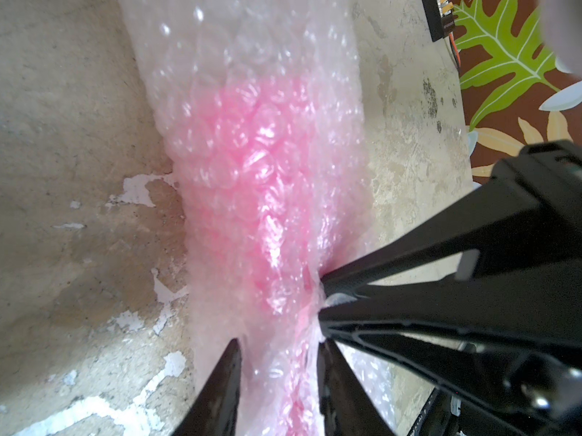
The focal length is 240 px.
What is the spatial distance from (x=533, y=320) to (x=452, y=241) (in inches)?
1.19

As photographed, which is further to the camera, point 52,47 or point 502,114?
point 502,114

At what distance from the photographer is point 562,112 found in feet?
1.455

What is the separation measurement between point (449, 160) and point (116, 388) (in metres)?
0.501

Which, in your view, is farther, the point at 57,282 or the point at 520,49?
the point at 520,49

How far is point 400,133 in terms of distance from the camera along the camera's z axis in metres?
0.319

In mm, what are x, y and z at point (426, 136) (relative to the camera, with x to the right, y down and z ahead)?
(201, -115, 371)

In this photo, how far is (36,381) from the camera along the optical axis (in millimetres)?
100

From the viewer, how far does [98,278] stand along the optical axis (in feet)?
0.376

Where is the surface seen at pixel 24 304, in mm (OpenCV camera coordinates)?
(-112, 34, 99)

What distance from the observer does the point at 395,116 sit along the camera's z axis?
0.314 metres

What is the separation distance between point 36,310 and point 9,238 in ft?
0.100

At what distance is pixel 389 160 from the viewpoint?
297 millimetres

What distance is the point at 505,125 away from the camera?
50.1 cm

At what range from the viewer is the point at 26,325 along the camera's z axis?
99 mm

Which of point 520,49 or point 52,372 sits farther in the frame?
point 520,49

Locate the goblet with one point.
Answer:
(248, 151)

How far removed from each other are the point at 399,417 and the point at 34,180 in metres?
0.376
